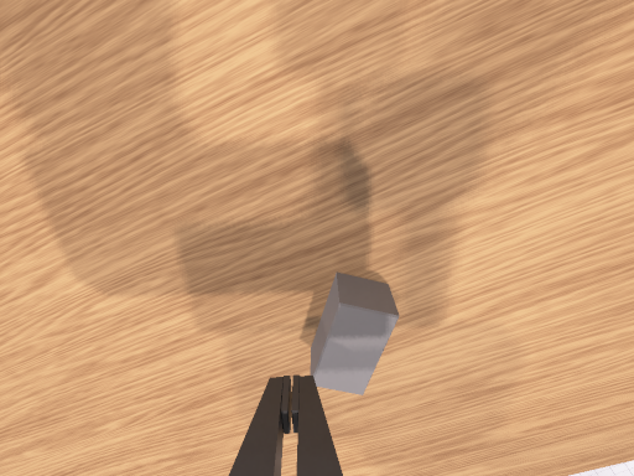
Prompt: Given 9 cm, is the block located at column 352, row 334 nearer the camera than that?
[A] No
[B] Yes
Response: [A] No

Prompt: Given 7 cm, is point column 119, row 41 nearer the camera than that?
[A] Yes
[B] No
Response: [B] No

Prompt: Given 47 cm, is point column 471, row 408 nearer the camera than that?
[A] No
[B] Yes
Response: [B] Yes

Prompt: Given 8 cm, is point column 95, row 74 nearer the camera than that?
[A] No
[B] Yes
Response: [A] No

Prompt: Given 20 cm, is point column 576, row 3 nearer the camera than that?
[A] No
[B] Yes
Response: [B] Yes

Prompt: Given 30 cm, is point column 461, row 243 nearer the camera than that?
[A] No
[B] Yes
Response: [B] Yes

